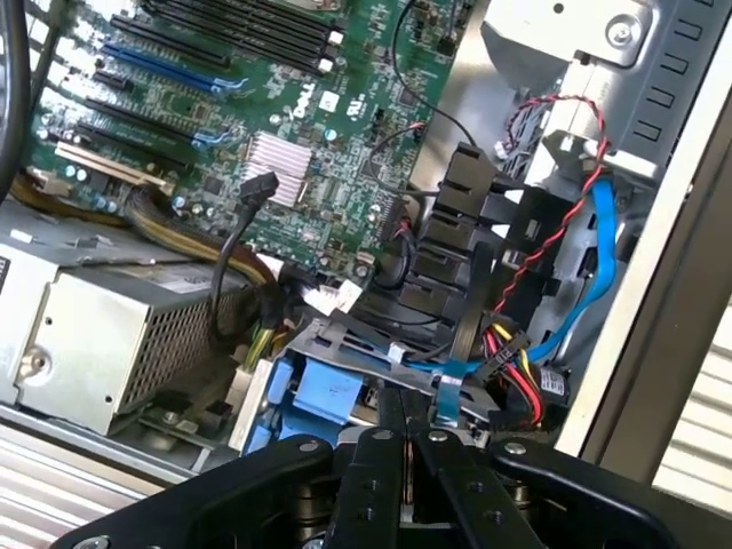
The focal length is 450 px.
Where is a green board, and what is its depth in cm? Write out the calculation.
Location: (328, 233)
Endpoints: (56, 53), (373, 141)
Size in pixels = √((373 - 56)² + (141 - 53)²) = 329 px
Actual size ≈ 25.0 cm
Distance = focal length × actual size / size in pixels = 450 × 25.0 / 329 = 34.2 cm
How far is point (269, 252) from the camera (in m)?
0.336
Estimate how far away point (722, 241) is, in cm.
18.0
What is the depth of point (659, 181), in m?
0.182
